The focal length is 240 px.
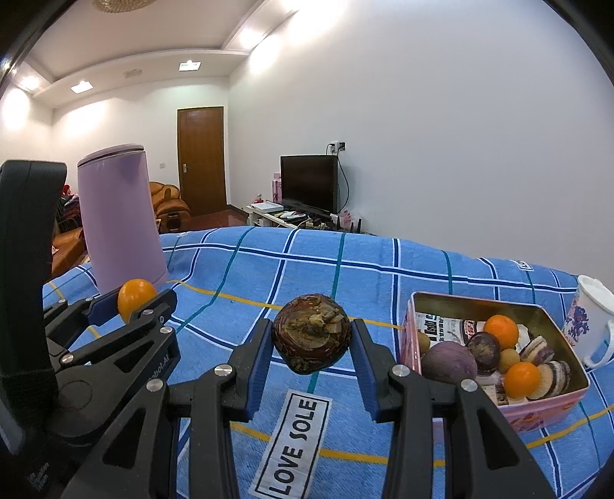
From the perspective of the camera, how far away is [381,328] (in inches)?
9.98

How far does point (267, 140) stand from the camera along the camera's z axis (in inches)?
101.78

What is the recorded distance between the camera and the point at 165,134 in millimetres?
3136

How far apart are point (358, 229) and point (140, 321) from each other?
1.52m

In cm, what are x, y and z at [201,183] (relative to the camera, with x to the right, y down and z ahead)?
(-199.8, -149.6, 386.2)

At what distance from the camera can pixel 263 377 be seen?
0.09 metres

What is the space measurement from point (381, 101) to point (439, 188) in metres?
0.71

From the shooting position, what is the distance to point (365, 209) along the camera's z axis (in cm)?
165.6

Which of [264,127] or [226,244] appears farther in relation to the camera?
[264,127]

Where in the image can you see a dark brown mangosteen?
(312, 338)

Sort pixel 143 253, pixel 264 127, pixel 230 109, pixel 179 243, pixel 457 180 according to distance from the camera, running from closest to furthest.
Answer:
pixel 143 253 → pixel 179 243 → pixel 457 180 → pixel 264 127 → pixel 230 109

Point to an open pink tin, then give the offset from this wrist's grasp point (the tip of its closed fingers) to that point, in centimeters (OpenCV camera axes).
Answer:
(413,338), offset (8.7, 2.6, 5.1)

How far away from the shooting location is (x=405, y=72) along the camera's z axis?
1.02m

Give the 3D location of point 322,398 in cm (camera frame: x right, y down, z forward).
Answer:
(1.1, 11.0, 17.1)

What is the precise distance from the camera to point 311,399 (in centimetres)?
16.9

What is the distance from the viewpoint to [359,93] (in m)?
1.36

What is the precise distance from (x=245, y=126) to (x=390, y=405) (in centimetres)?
379.5

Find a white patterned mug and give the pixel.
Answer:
(587, 323)

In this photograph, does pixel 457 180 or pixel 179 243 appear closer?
pixel 179 243

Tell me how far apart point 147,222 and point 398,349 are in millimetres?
379
